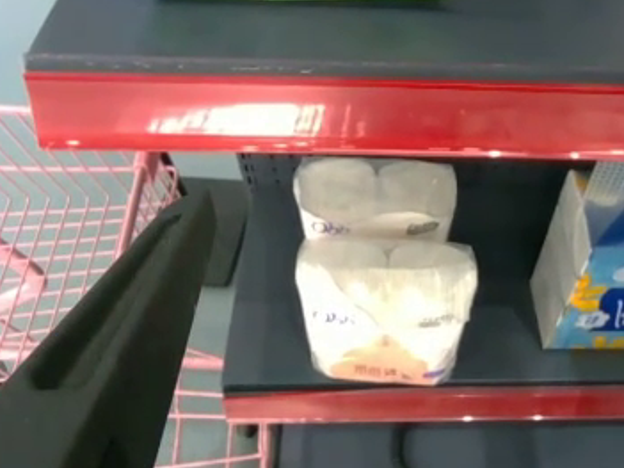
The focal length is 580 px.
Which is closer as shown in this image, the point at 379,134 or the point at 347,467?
the point at 379,134

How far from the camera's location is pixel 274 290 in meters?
0.739

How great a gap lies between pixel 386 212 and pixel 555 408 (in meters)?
0.317

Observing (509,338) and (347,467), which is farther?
(347,467)

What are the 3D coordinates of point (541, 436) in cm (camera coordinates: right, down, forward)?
(42.7, 38.0, 103.3)

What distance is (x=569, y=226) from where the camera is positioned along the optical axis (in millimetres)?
554

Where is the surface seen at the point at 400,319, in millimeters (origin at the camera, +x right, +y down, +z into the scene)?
(86, 81, 551)

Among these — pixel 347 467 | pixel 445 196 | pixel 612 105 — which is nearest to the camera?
pixel 612 105

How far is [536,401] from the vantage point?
65.1 cm

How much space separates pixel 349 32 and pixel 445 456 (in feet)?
2.963

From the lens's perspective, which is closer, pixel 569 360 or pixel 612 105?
pixel 612 105

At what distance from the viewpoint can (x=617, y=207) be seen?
489 millimetres

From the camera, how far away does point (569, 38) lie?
1.004 ft

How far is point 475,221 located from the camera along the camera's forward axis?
758 millimetres

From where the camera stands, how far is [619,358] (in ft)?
2.103

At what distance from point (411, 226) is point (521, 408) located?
0.874 feet

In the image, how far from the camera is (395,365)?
24.07 inches

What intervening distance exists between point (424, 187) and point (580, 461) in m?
0.726

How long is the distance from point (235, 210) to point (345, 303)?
91.6 cm

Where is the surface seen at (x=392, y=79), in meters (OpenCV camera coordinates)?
(0.042, -0.081, 0.301)

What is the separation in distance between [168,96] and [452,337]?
371 millimetres

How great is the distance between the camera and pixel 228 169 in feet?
4.787

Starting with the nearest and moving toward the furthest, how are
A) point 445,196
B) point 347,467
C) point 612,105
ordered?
point 612,105 < point 445,196 < point 347,467
